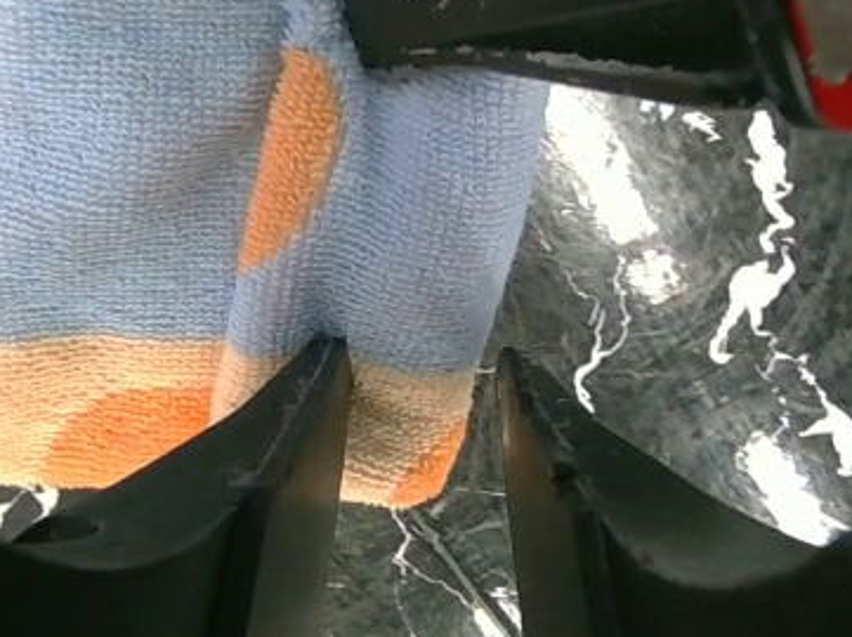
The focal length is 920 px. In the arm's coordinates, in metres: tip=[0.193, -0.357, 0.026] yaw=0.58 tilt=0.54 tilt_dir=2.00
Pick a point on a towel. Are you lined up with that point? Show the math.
Towel: at (41, 154)
Going straight down, the gripper lands at: (418, 375)
Offset right in the image ≈ -0.055 m
Offset up in the image ≈ 0.037 m
Image right, in the arm's axes = (cos(yaw), sin(yaw)) = (cos(0.58), sin(0.58)) = (0.836, 0.548)
Image up, in the arm's axes = (-sin(yaw), cos(yaw)) = (-0.548, 0.836)
Move = offset right × image right + offset up × image up = -0.055 × (0.836, 0.548) + 0.037 × (-0.548, 0.836) = (-0.066, 0.001) m
Target = tip + move = (0.193, -0.357) + (-0.066, 0.001) = (0.127, -0.356) m
Distance to move = √((-0.066)² + 0.001²) = 0.066 m
Lined up (within 0.02 m)? 0.066 ≥ 0.02, so no
